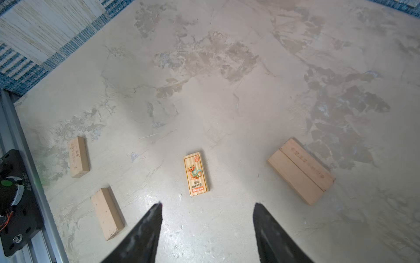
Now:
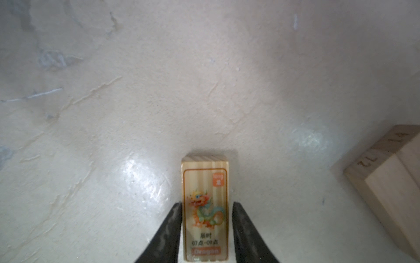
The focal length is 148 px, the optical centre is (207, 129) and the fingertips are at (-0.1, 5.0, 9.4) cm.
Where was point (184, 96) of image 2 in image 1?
[198, 133]
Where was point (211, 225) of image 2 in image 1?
[197, 177]
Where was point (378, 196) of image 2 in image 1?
[275, 167]
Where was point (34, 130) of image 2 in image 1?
[146, 147]
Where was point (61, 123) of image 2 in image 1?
[155, 144]
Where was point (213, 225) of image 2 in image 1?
[198, 177]
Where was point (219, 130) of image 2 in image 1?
[210, 145]
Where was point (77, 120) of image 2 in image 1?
[161, 143]
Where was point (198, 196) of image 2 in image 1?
[190, 167]
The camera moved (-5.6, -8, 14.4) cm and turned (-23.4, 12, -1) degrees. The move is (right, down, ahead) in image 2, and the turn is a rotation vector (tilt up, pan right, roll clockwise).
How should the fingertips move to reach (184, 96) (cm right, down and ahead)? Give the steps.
In image 1: (198, 133)
Lens distortion: small, but non-square pixels can throw off triangulation
Estimated depth ≈ 10.0 cm
Right of the camera ≈ -1.6 cm
Down from the camera ≈ -2.0 cm
From the fingertips = (right, down, depth) - fingertips = (-1.6, -2.0, 10.0) - (-0.1, 5.0, 9.4) = (-1.5, -7.0, 0.6) cm
Between the fingers? no
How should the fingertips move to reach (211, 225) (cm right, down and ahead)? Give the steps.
In image 1: (197, 177)
Lens distortion: small
Corrected for the turn = (197, 177) rotated by (23.4, -12, 1) degrees = (165, 115)
Shift in y = 115 - 225 = -110 px
Pixels from centre = 115 - 129 = -14 px
Depth = (focal length * move down - pixels from centre * move ahead) / shift = (148 * (-8) - (-14) * 14.4) / (-110) = (-1184 - (-201.6)) / (-110) = -982.4 / (-110) = 8.9 cm
Right of the camera ≈ 0.2 cm
Down from the camera ≈ 5.4 cm
From the fingertips = (right, down, depth) - fingertips = (0.2, 5.4, 8.9) - (-0.1, 5.0, 9.4) = (0.3, 0.4, -0.5) cm
Between the fingers? yes
